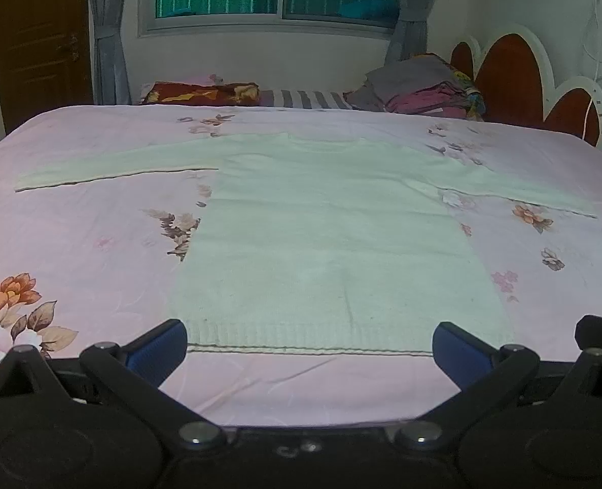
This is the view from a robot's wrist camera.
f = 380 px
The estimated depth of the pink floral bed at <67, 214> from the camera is 48.1 cm.
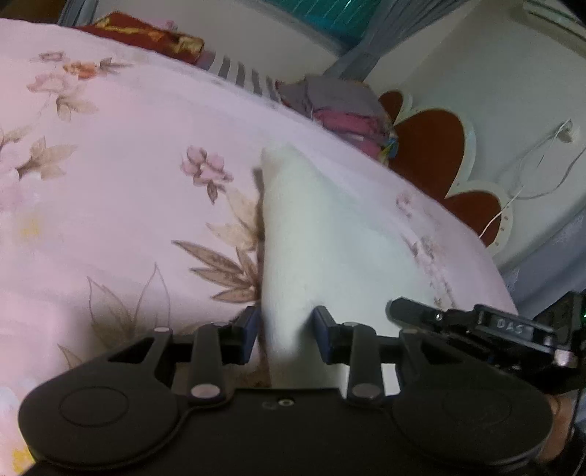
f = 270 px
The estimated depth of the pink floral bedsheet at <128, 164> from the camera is 16.8 cm.
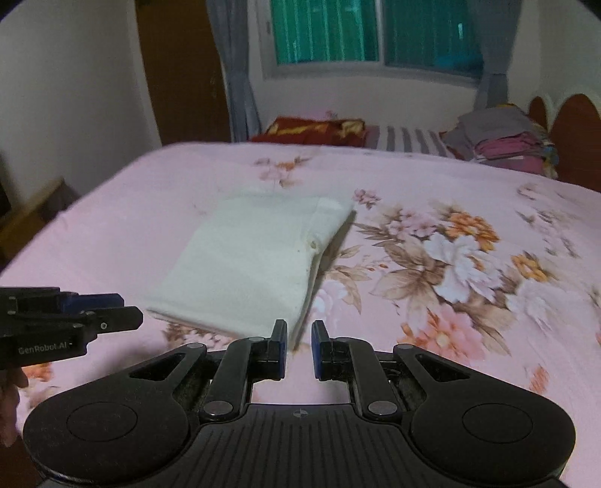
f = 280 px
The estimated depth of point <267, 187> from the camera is 51.5 cm.
